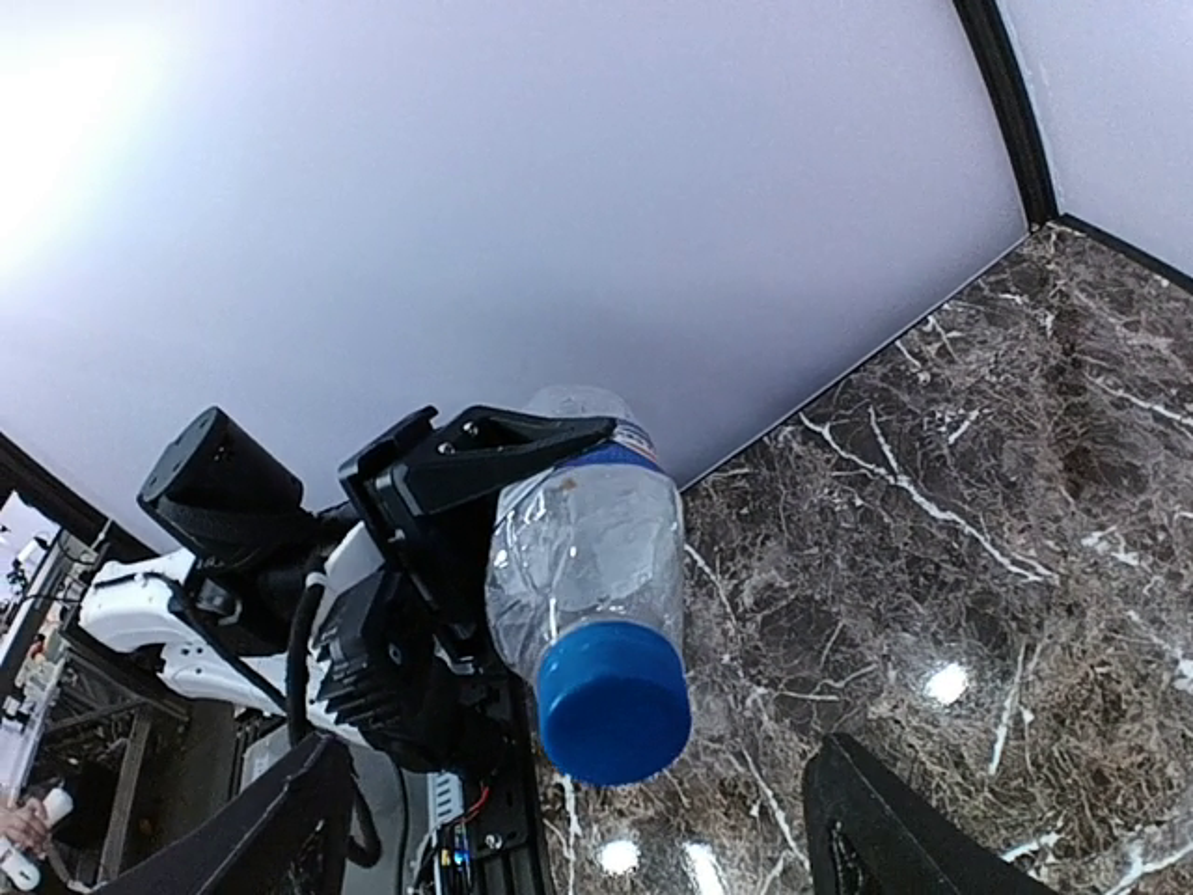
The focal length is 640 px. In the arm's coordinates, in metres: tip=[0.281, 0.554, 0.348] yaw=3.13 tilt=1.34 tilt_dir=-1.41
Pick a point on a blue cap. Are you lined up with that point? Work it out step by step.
Blue cap: pixel (616, 713)
Going straight down, the gripper lands at: (917, 887)
Gap right in the image ≈ -0.002 m
Gap up in the image ≈ 0.017 m
Image right, in the arm's axes = (cos(yaw), sin(yaw)) = (cos(3.13), sin(3.13)) = (-1.000, 0.012)
Image up, in the arm's axes = (-sin(yaw), cos(yaw)) = (-0.012, -1.000)
Move = gap right × image right + gap up × image up = -0.002 × (-1.000, 0.012) + 0.017 × (-0.012, -1.000) = (0.002, -0.017) m
Target = tip + move = (0.281, 0.554) + (0.002, -0.017) = (0.283, 0.537) m
Length of the move = √(0.002² + (-0.017)²) = 0.017 m
Lined up (within 0.02 m)? 0.017 < 0.02, so yes
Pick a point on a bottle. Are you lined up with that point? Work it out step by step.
Bottle: pixel (586, 554)
Going straight down, the gripper lands at: (917, 887)
Gap right in the image ≈ -0.016 m
Gap up in the image ≈ 0.069 m
Image right, in the arm's axes = (cos(yaw), sin(yaw)) = (cos(3.13), sin(3.13)) = (-1.000, 0.012)
Image up, in the arm's axes = (-sin(yaw), cos(yaw)) = (-0.012, -1.000)
Move = gap right × image right + gap up × image up = -0.016 × (-1.000, 0.012) + 0.069 × (-0.012, -1.000) = (0.015, -0.069) m
Target = tip + move = (0.281, 0.554) + (0.015, -0.069) = (0.296, 0.485) m
Length of the move = √(0.015² + (-0.069)²) = 0.071 m
Lined up (within 0.02 m)? 0.071 ≥ 0.02, so no
